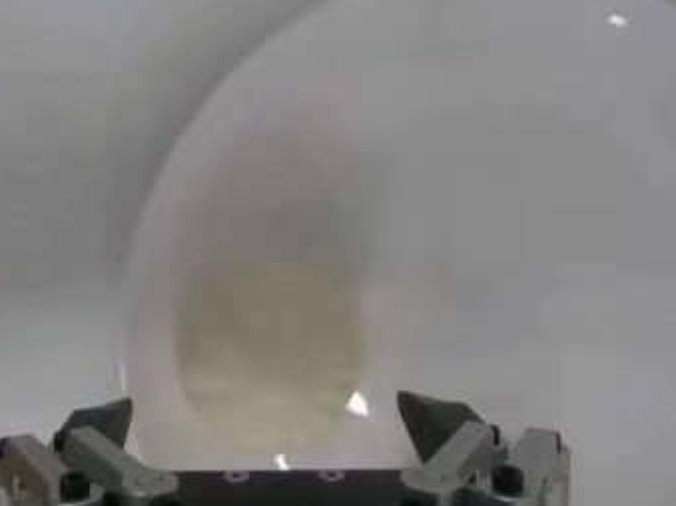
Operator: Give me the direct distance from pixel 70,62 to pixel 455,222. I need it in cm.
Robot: About 18.4 centimeters
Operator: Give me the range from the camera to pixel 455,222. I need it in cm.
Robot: About 30.4 centimeters
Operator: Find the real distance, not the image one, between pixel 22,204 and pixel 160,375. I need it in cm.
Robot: About 9.8 centimeters
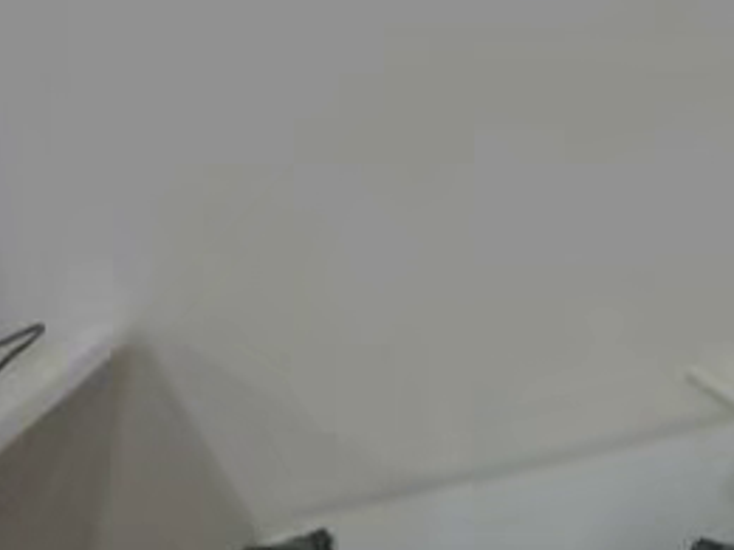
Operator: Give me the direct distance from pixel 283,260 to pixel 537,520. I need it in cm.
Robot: About 28.8 centimeters
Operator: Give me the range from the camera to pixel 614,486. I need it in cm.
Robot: About 68.6 centimeters
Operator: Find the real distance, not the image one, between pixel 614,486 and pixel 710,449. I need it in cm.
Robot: About 8.2 centimeters
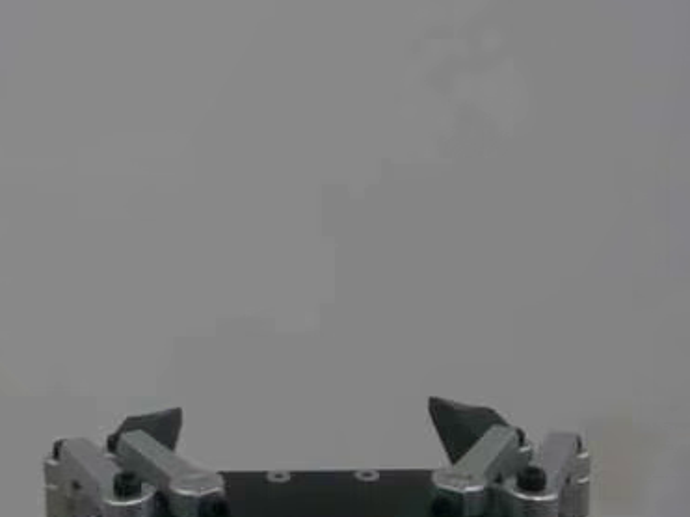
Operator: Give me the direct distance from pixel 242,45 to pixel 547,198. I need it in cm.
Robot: About 29.4 centimeters
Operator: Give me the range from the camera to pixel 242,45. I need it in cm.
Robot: About 53.1 centimeters
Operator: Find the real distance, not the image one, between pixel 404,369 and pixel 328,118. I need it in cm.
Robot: About 22.8 centimeters
